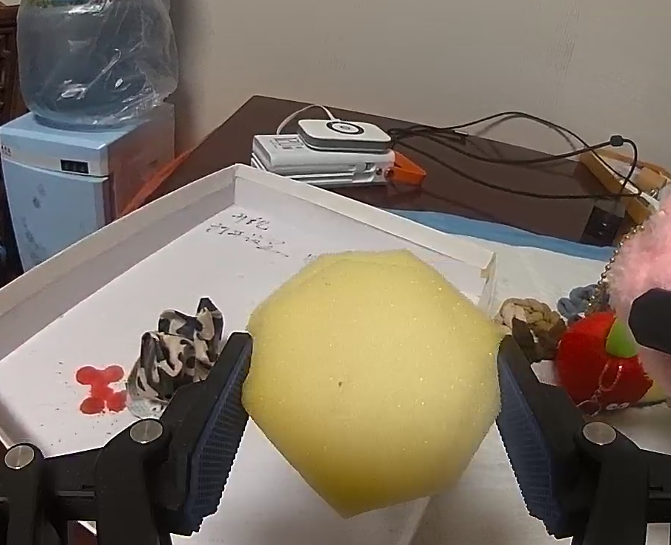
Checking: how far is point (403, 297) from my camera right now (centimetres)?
11.0 centimetres
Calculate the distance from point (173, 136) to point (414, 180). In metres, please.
0.533 metres
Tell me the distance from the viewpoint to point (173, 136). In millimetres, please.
826 millimetres
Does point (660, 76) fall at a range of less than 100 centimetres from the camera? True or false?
True
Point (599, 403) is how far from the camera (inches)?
9.7 inches
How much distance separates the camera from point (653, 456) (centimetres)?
6.7 centimetres
